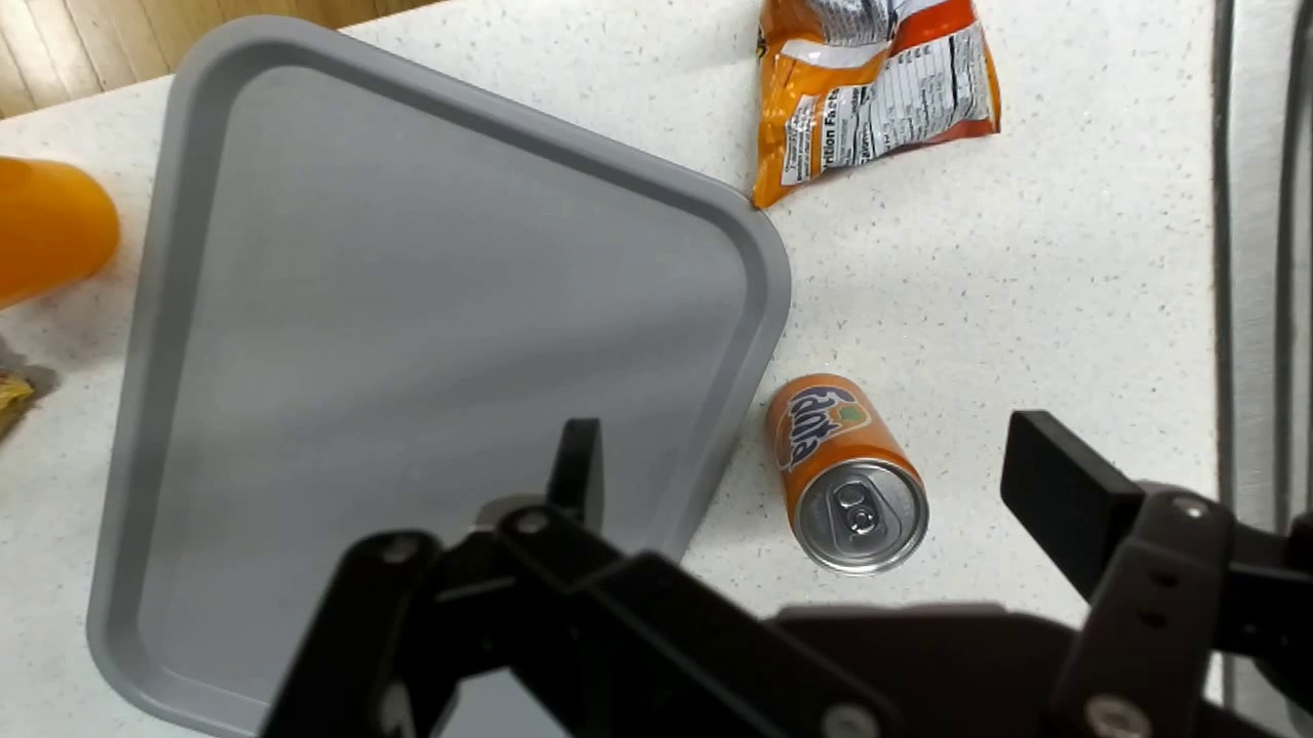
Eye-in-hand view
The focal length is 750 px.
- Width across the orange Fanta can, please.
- 5.0 cm
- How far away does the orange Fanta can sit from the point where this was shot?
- 30.8 cm
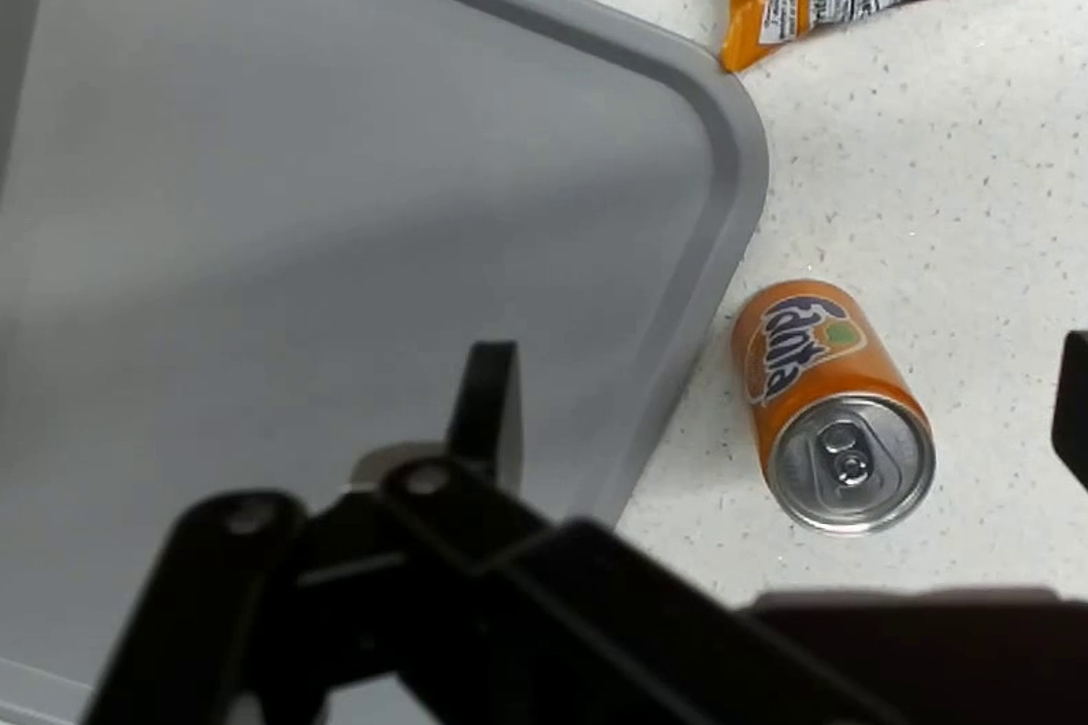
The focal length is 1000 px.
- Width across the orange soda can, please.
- 5.1 cm
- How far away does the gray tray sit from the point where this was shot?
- 39.3 cm
